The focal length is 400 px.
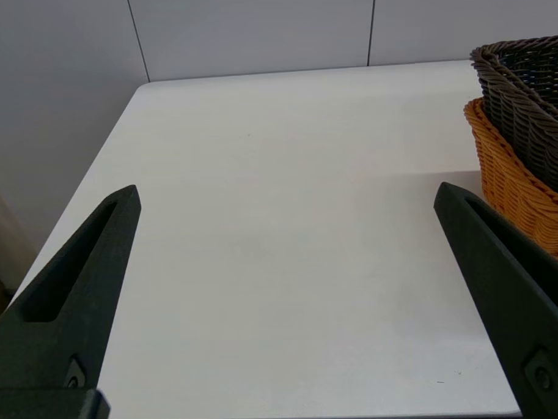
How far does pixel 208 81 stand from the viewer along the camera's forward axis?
70.7 centimetres

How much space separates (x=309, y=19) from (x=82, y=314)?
0.696 metres

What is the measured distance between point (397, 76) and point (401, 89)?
52mm

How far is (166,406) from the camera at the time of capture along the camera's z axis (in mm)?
273

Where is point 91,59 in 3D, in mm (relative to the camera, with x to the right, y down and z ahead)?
(-338, -270, 694)

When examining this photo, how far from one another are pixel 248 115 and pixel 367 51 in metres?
0.275

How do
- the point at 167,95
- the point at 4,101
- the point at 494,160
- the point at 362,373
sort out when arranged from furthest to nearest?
1. the point at 4,101
2. the point at 167,95
3. the point at 494,160
4. the point at 362,373

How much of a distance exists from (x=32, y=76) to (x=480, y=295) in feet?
2.736

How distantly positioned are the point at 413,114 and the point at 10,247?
3.319 ft

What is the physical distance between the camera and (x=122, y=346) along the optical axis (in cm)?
30.9

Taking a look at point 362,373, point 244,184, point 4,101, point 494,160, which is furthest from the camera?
point 4,101

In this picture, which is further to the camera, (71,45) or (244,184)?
(71,45)

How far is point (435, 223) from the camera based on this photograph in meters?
0.409

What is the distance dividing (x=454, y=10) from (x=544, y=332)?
0.750 m

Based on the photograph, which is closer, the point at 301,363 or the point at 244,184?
the point at 301,363

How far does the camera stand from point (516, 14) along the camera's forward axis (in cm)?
69.5

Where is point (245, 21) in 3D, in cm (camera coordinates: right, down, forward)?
(-5.8, -32.0, 67.1)

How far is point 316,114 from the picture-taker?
0.597 m

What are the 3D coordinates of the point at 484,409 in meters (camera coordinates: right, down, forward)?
(0.137, 0.134, 0.266)

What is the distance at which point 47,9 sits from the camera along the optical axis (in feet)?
2.090

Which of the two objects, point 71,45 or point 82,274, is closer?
point 82,274

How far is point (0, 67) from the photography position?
0.692m

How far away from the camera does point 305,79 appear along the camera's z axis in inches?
27.57
